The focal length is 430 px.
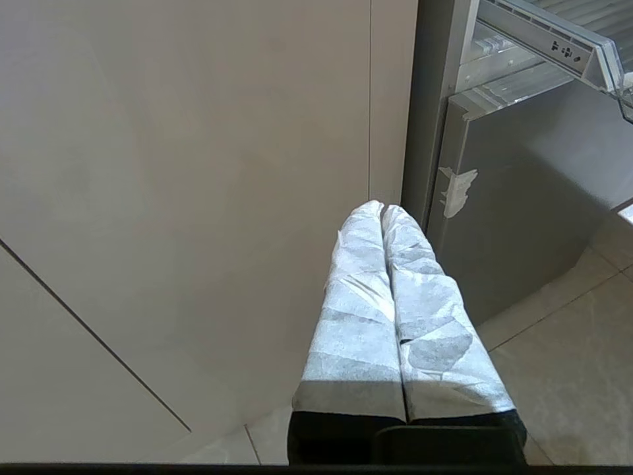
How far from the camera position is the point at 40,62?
36.8 centimetres

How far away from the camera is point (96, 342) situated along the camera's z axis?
24.99 inches

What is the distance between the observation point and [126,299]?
1.977 feet

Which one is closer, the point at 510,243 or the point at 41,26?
the point at 41,26

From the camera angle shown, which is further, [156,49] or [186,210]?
[186,210]

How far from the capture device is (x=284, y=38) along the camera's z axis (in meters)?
0.450

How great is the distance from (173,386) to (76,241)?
423 millimetres

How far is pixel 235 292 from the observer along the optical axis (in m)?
0.708

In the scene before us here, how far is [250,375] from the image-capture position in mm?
945

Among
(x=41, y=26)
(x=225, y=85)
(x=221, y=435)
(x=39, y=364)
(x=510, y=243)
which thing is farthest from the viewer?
(x=221, y=435)

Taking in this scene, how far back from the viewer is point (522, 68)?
62.6 centimetres

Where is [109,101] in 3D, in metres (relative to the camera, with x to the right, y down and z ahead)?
(-0.190, -0.126, 0.413)

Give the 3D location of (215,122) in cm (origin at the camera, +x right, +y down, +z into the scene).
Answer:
(-10.9, -12.5, 48.0)

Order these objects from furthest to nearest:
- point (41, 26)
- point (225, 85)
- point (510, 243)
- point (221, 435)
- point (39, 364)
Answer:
point (221, 435), point (510, 243), point (39, 364), point (225, 85), point (41, 26)

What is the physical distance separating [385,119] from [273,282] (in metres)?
0.322

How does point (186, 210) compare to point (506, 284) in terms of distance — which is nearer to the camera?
point (186, 210)

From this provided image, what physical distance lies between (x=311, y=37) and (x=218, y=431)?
3.141 ft

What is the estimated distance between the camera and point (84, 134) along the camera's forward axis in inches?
16.70

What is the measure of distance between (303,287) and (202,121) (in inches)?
15.76

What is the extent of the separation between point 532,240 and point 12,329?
959 millimetres

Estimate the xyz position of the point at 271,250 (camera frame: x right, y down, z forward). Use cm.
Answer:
(-6.9, 1.8, 67.7)

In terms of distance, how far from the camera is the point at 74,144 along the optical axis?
426 mm

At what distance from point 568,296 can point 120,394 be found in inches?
47.76
